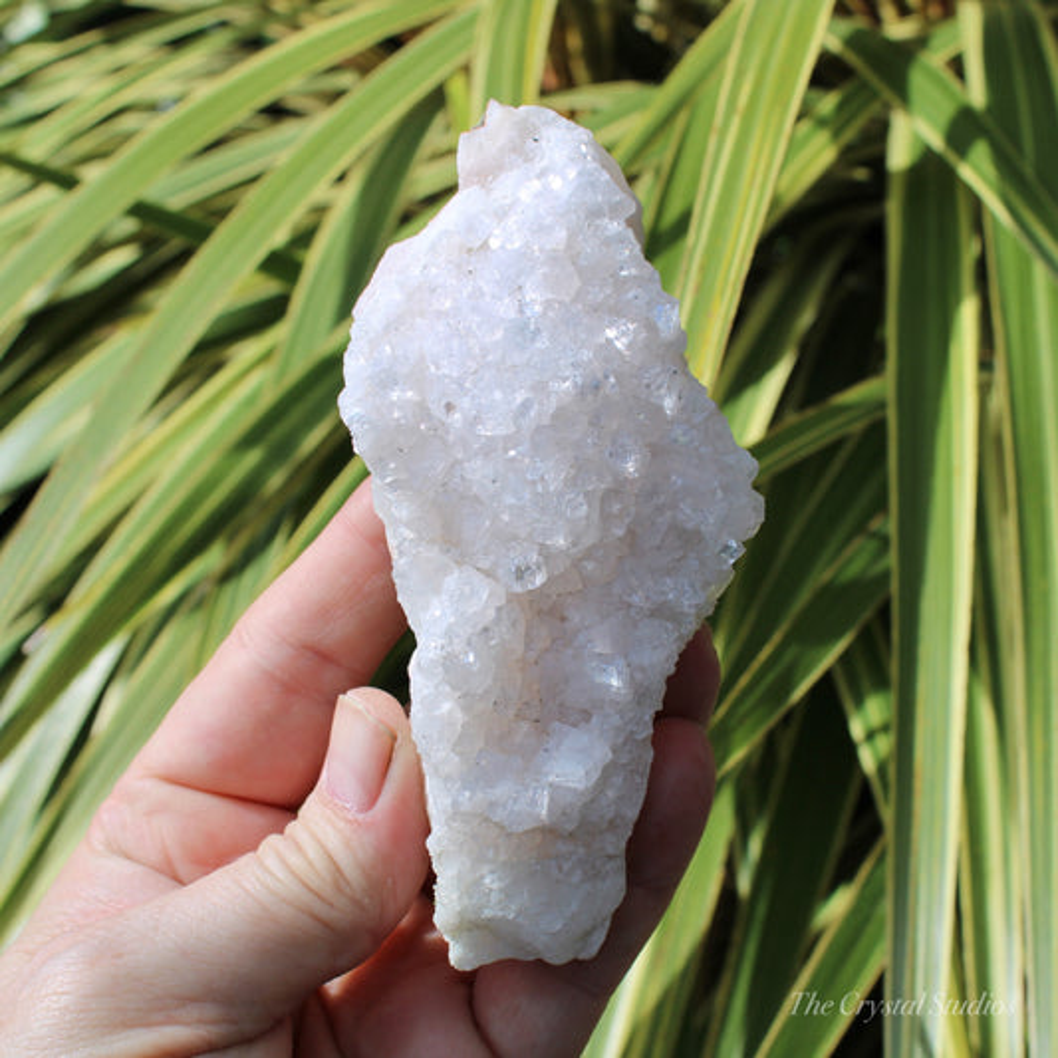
From this photo, how wide is the mineral specimen @ (536, 521)?
A. 0.123 m
B. 0.058 m
B
Longest side of the mineral specimen @ (536, 521) — how long?
A. 0.133 m
B. 0.248 m
A
Depth estimate for the mineral specimen @ (536, 521), please.
A. 0.514 m
B. 0.131 m
C. 0.260 m
C
